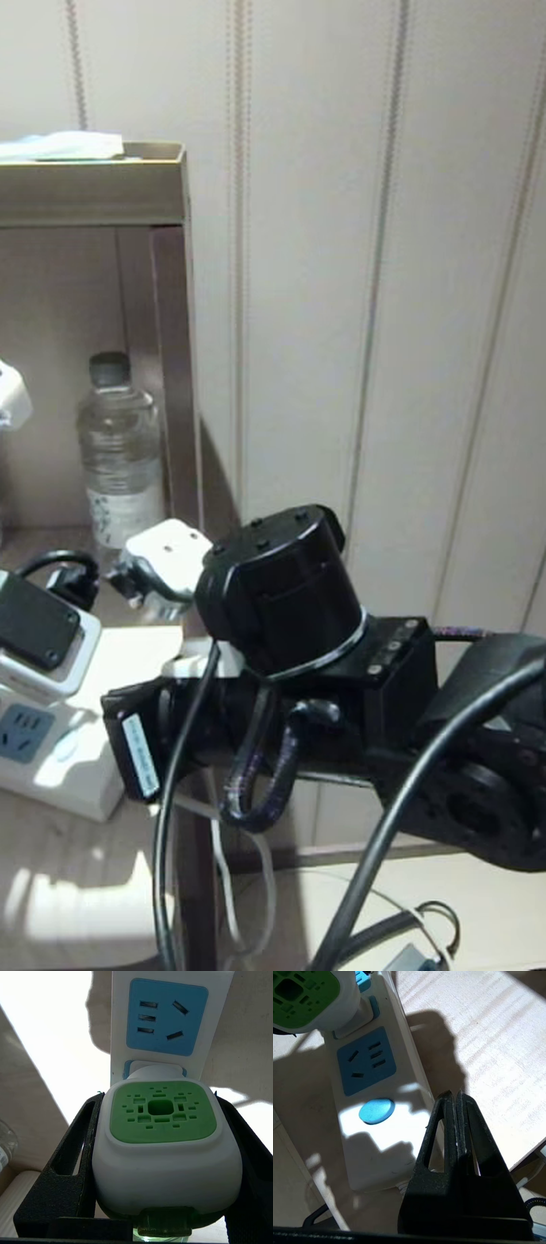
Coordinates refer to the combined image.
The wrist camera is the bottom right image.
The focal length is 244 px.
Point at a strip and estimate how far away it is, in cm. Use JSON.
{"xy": [370, 1141], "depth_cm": 13.2}
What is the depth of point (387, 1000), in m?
0.152
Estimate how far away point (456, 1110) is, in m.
0.109
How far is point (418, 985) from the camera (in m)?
0.185
